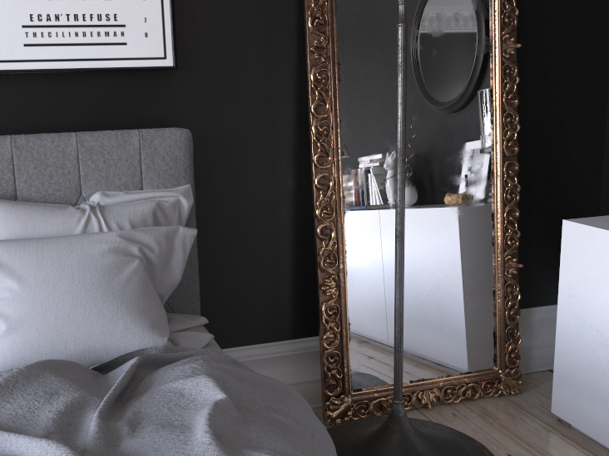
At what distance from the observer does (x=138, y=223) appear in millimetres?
2645

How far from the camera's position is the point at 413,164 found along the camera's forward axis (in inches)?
127

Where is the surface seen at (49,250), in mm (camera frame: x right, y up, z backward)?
(-798, -70, -2267)

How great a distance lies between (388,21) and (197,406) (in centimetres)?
196

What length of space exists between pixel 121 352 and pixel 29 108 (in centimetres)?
111

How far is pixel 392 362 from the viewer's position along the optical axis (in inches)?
129

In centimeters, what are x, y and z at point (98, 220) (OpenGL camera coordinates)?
(-73, 3, -257)

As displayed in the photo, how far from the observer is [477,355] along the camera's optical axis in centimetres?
343

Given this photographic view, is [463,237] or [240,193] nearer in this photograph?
[240,193]

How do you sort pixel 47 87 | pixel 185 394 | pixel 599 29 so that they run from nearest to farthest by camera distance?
pixel 185 394
pixel 47 87
pixel 599 29

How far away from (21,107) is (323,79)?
3.90ft

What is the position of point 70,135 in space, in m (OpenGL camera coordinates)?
(-0.86, 0.34, -2.69)

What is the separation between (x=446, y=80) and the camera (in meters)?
3.25

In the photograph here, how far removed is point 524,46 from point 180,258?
6.34ft

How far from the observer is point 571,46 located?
354cm

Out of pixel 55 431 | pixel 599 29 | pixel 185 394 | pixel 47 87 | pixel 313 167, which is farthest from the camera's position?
pixel 599 29

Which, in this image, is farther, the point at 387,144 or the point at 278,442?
the point at 387,144

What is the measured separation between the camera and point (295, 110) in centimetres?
312

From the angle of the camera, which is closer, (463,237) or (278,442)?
(278,442)

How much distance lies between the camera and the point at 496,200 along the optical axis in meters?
3.37

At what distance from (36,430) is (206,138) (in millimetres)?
1605

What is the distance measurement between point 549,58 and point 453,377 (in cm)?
154

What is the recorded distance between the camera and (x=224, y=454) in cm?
152
